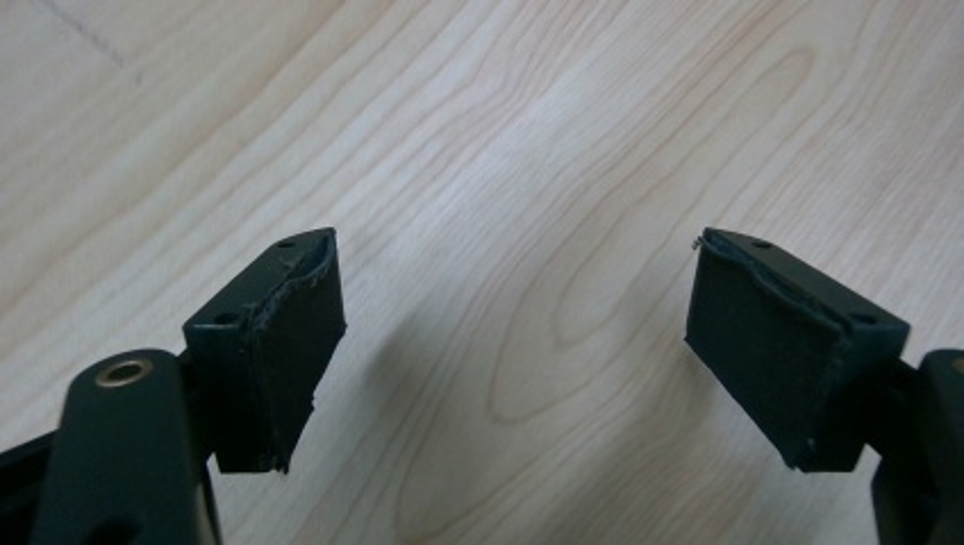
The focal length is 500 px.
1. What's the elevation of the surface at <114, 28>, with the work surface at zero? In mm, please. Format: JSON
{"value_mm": 0}
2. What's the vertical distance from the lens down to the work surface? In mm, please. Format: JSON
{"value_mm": 109}
